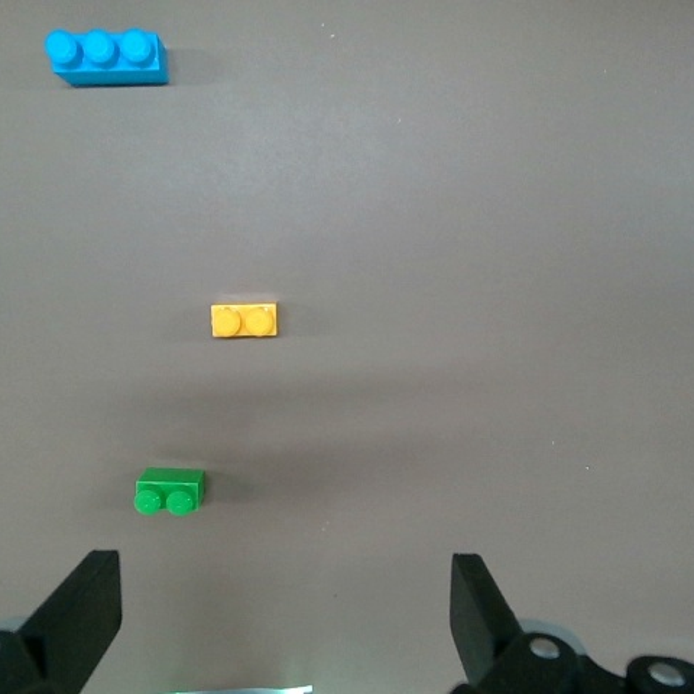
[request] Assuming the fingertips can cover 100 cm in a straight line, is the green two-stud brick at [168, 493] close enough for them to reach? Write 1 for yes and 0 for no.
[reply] 1
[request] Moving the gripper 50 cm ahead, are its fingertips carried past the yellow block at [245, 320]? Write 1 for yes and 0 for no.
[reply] 1
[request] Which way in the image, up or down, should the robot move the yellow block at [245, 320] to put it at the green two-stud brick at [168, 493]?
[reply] Down
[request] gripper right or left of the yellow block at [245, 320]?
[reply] Right
